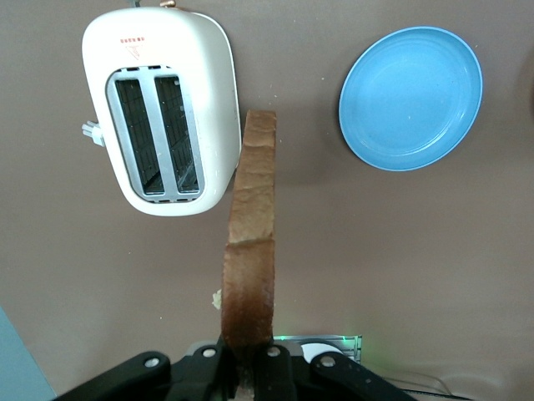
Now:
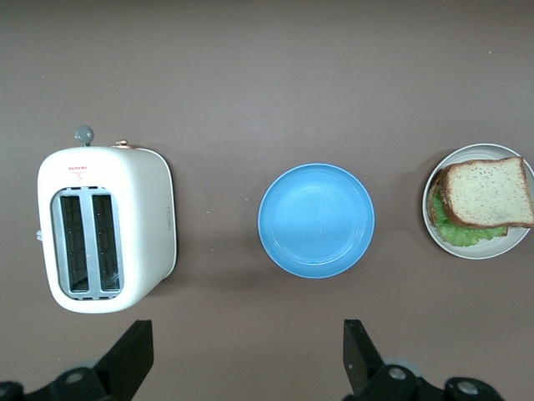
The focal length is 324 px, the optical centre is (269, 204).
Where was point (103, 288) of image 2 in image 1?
[179, 189]
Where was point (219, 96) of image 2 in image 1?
out of view
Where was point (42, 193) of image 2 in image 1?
[93, 77]
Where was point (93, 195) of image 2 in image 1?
[156, 78]
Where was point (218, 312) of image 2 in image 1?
[286, 208]
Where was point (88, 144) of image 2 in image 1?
[137, 3]
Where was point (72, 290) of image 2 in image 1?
[145, 192]
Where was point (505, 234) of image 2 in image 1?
out of view
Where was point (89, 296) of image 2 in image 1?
[166, 199]
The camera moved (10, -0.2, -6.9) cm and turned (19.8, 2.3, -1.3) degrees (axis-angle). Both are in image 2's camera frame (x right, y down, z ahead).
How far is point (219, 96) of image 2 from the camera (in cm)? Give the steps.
In image 1: out of view, so can't triangulate
Estimated depth ~ 55.4 cm
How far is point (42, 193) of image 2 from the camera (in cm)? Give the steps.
In image 1: (93, 77)
Lens distortion: small
With the camera's turn undone = (93, 77) rotated by (-19.8, -2.3, 1.3) degrees = (91, 190)
Disparity in x = 91 - 42 = 49 px
Pixels from centre = 91 - 269 = -178 px
Depth = (focal length * move right - pixels from centre * move ahead) / disparity = (324 * 10 - (-178) * (-6.9)) / 49 = (3240 - 1228.2) / 49 = 2011.8 / 49 = 41.1 cm
